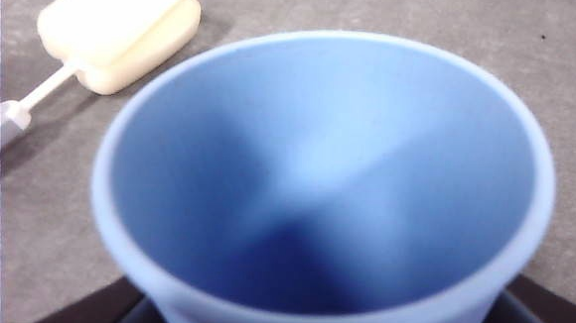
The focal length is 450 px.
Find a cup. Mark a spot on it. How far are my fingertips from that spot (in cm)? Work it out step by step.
Where the fingertips would meet: at (325, 245), depth ≈ 13.4 cm
Cup: at (314, 195), depth ≈ 12.8 cm
Ahead = object depth - fingertip depth = 12.8 - 13.4 = -0.6 cm
Right of the fingertips ≈ -0.3 cm
Down from the fingertips ≈ -1.5 cm
Straight-line distance = sqrt(ahead^2 + right^2 + down^2) = sqrt((-0.6)^2 + (-0.3)^2 + (-1.5)^2) = 1.6 cm
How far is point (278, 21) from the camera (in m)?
0.299
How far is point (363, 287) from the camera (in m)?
0.139
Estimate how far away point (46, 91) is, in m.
0.230
